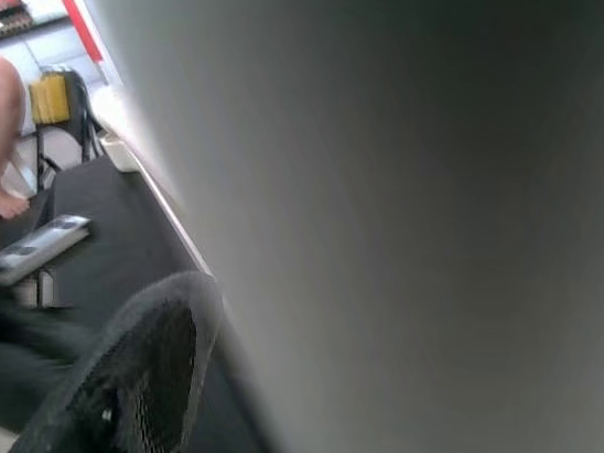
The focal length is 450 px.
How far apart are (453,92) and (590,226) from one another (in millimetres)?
31

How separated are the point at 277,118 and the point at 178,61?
0.056 ft

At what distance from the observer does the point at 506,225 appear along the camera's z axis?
5.9 centimetres

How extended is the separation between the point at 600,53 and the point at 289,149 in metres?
0.04

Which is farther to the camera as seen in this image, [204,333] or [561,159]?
[204,333]

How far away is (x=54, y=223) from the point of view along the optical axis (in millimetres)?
197

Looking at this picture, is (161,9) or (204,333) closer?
(161,9)

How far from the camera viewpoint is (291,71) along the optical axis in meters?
0.06

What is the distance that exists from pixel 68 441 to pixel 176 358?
2.2 cm

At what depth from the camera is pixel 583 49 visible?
4.9cm

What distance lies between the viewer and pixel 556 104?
0.05 m

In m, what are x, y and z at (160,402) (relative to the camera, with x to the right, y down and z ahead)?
(-0.022, 0.028, 0.071)

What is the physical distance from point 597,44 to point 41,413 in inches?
3.25

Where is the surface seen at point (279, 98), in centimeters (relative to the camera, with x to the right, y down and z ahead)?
(-0.3, -1.7, 5.8)

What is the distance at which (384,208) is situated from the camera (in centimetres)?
6.1

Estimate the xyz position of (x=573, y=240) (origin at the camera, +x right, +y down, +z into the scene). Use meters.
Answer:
(0.039, 0.002, 0.064)

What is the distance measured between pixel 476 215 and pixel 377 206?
0.51 inches

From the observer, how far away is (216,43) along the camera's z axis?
0.06 m

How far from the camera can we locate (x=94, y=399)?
6.1 cm

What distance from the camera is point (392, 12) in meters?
0.05
